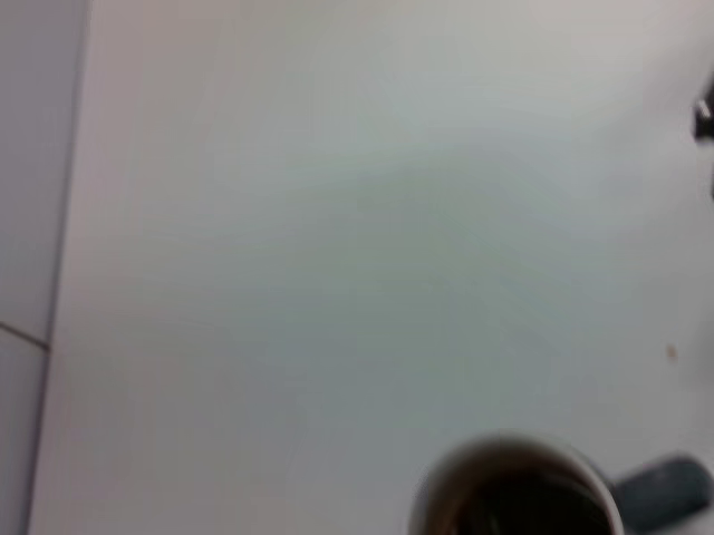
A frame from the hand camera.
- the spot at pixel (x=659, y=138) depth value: 378 millimetres
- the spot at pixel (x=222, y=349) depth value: 427 millimetres
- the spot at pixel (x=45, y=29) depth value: 562 millimetres
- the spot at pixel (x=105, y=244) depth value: 503 millimetres
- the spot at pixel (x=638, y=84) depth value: 397 millimetres
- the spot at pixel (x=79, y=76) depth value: 593 millimetres
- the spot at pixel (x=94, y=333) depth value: 471 millimetres
